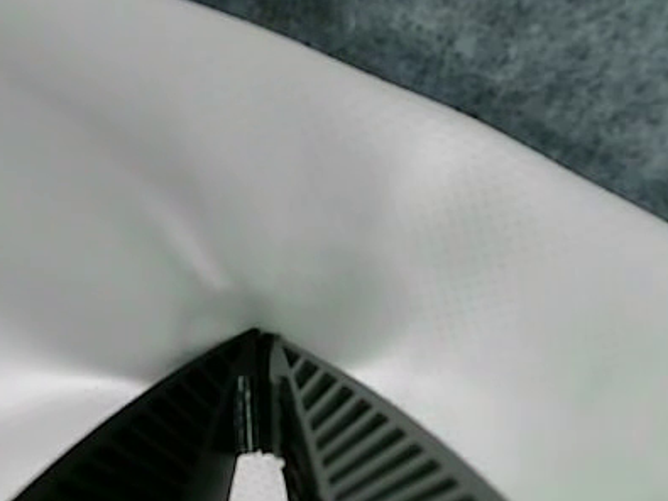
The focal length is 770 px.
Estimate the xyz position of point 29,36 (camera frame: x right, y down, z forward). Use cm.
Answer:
(-4.3, -3.0, 10.5)

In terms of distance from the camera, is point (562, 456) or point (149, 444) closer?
point (149, 444)

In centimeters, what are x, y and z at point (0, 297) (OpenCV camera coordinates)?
(-5.4, 0.8, 12.3)

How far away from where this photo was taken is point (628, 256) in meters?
0.117

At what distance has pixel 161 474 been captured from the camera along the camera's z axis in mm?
95

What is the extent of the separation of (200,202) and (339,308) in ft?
0.095

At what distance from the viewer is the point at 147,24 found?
10.5cm

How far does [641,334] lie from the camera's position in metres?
0.123

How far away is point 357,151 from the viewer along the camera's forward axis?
0.372 feet

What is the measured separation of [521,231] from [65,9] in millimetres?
73

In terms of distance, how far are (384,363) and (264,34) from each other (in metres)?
0.059

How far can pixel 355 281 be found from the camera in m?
0.125

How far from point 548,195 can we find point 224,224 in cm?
4.9

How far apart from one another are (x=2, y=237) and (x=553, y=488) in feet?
0.338

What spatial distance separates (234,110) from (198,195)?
0.58 inches

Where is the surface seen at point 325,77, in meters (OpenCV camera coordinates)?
(-0.001, -0.024, 0.106)

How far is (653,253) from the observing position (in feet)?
0.382

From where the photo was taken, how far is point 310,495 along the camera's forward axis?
3.73 inches

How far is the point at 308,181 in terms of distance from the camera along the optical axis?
11.8 cm
